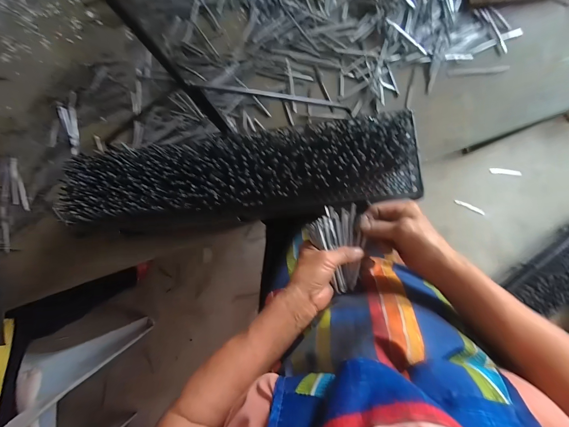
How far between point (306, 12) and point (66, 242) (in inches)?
27.70

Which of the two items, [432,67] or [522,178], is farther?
[522,178]

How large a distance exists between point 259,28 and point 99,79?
0.36 m

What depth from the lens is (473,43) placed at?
0.50 m

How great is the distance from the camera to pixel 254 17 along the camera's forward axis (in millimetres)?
555

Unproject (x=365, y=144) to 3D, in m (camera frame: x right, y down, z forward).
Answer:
(0.122, -0.103, 0.394)

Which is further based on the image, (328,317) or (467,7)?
(467,7)

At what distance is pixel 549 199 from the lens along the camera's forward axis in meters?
0.96

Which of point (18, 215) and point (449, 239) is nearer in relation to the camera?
point (18, 215)

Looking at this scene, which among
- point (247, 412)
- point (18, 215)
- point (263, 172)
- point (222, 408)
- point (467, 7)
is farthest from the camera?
point (18, 215)

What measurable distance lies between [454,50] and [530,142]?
2.268 ft

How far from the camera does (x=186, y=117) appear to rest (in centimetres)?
55.2

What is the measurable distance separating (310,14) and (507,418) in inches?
26.41

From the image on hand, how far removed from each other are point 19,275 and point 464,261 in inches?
30.73

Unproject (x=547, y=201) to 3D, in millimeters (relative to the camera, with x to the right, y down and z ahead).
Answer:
(964, -46, 964)

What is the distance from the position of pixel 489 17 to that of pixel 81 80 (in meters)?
0.83

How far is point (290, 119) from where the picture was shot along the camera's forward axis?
53.5 cm

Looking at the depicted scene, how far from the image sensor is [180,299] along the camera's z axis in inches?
40.37

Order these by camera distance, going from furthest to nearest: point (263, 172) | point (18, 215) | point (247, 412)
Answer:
point (18, 215), point (263, 172), point (247, 412)

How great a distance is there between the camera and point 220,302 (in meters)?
0.99

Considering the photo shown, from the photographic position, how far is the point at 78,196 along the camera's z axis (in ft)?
1.43

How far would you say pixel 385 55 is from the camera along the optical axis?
51.6cm

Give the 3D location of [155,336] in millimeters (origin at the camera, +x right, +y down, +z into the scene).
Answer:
(-495, 470, 1005)
